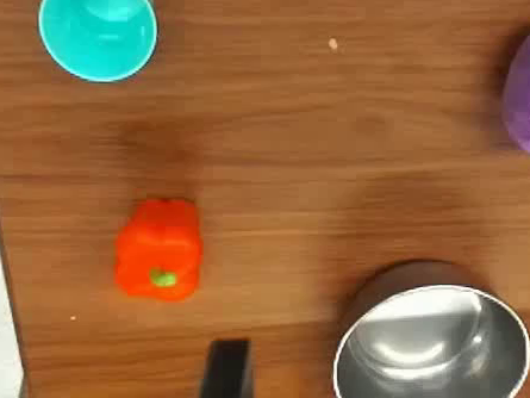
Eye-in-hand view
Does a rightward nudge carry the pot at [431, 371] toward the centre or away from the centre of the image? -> away from the centre
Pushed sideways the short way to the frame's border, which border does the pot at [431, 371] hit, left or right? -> right
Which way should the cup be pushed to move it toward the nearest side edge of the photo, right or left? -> left
